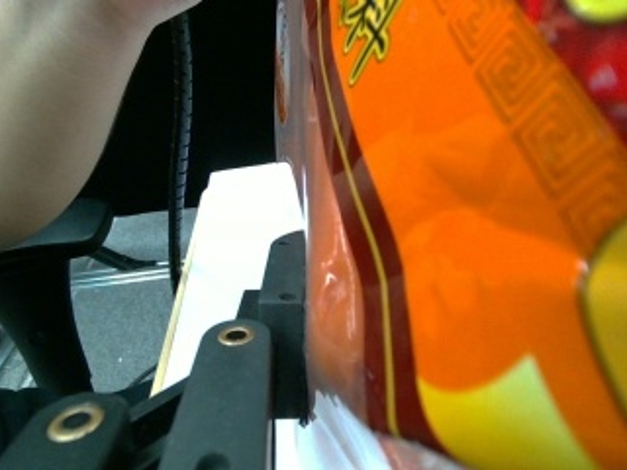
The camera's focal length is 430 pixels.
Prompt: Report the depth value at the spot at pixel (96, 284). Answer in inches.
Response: 53.6 inches

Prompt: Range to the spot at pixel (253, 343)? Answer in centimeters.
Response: 8.1 centimeters

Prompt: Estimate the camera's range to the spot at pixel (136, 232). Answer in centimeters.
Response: 155.2 centimeters

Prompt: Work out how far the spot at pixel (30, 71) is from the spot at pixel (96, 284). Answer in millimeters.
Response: 1291 millimeters

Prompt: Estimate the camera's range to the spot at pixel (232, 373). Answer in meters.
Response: 0.074 meters

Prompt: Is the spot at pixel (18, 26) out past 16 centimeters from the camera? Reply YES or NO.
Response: YES

